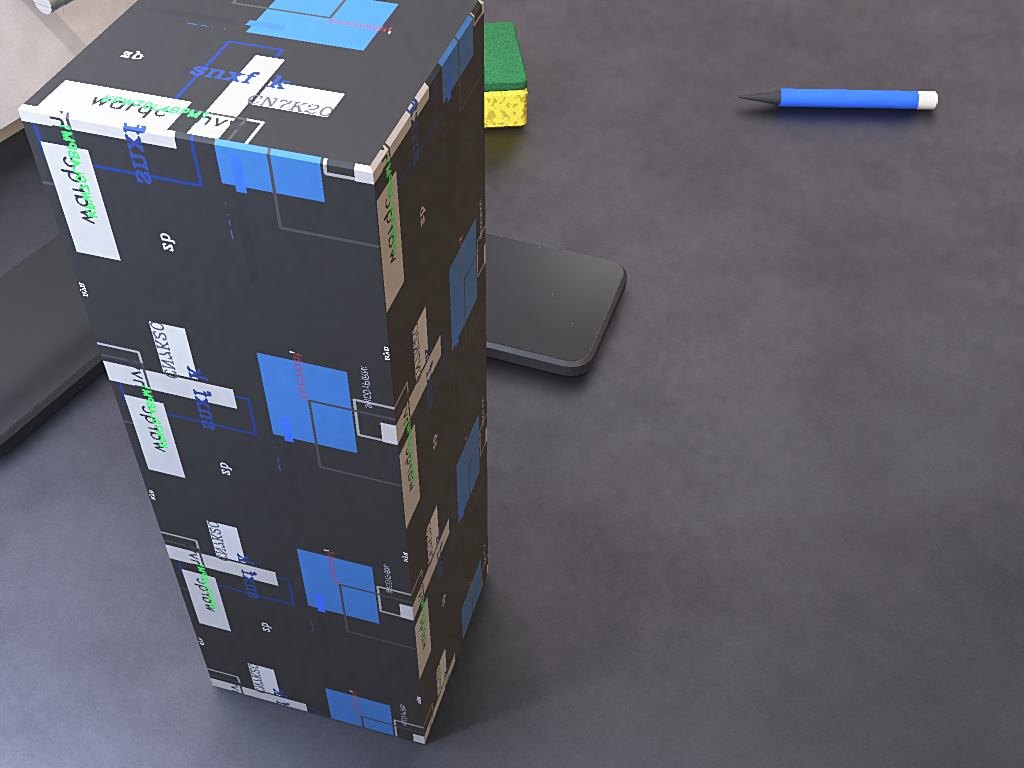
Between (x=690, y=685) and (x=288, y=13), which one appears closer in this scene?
(x=288, y=13)

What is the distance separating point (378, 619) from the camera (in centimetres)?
30.1

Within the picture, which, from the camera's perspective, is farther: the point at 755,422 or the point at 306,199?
the point at 755,422

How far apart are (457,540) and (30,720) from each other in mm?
145

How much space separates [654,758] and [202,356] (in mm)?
188

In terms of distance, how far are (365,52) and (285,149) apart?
3.6 cm

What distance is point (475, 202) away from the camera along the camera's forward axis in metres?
0.27

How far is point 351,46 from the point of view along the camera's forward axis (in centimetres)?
22.7

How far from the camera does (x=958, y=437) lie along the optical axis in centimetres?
43.6

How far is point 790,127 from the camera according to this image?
586 millimetres

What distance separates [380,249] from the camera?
0.690ft

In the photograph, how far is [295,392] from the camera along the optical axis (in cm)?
24.6

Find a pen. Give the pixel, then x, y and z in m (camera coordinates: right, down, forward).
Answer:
(847, 98), at (0.174, -0.148, 0.593)

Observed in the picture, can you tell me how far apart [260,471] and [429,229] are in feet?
0.24

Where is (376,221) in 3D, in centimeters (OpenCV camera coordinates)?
(-2.4, -2.9, 20.6)

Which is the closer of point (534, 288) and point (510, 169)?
point (534, 288)

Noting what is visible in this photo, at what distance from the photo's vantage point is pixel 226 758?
34.1 cm

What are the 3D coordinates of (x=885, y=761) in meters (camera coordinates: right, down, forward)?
(0.112, 0.113, 0.343)
